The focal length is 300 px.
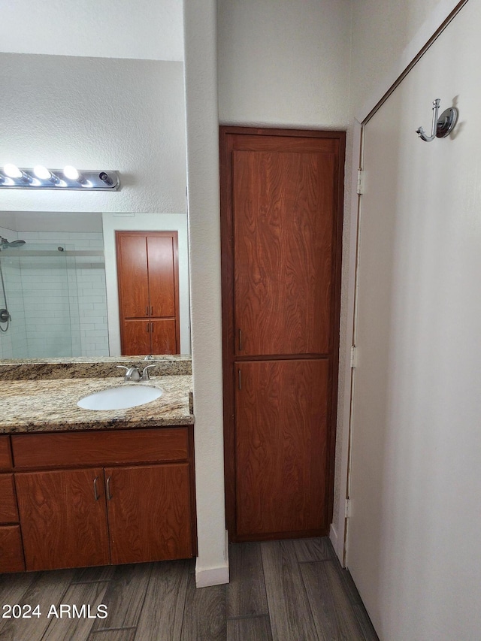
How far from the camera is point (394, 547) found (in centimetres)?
111

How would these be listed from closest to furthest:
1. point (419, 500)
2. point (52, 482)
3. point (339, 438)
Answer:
point (419, 500)
point (52, 482)
point (339, 438)

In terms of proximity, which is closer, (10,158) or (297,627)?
(297,627)

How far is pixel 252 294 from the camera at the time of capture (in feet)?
5.08

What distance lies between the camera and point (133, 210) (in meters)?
1.79

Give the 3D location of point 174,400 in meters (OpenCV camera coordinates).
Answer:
(-0.34, 0.41, 1.54)

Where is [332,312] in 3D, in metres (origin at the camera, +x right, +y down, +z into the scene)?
(0.49, -0.04, 1.59)

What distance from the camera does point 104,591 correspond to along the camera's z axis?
1438 millimetres

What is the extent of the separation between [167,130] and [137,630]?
244 centimetres

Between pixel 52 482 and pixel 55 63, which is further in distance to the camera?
pixel 55 63

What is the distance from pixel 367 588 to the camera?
4.33 feet

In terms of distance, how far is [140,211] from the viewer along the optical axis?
180 centimetres

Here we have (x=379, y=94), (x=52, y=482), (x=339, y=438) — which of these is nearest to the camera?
(x=379, y=94)

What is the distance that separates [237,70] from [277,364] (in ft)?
4.70

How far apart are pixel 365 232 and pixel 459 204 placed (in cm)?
52

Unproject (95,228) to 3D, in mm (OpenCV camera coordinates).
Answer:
(-867, -547, 1797)

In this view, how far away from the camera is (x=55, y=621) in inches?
51.8

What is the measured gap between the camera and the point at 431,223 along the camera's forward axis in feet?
2.95

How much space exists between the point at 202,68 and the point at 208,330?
1048 millimetres

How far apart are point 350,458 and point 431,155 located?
4.35 ft

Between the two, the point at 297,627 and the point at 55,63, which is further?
the point at 55,63

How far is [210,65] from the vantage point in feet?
3.91

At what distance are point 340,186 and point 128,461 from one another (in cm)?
168
